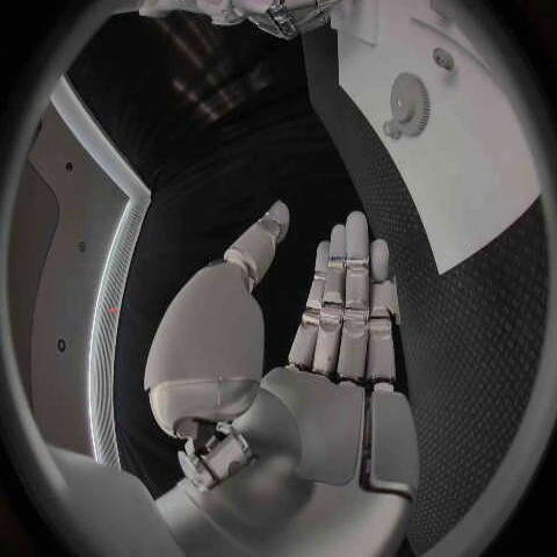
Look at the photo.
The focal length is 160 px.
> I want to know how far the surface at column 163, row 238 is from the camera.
111.3 centimetres
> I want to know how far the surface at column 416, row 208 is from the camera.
15.6 centimetres
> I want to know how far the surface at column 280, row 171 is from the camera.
95.6 centimetres
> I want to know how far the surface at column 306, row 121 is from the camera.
103.5 centimetres
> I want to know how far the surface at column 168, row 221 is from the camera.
115.4 centimetres
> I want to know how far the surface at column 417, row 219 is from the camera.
16.0 centimetres
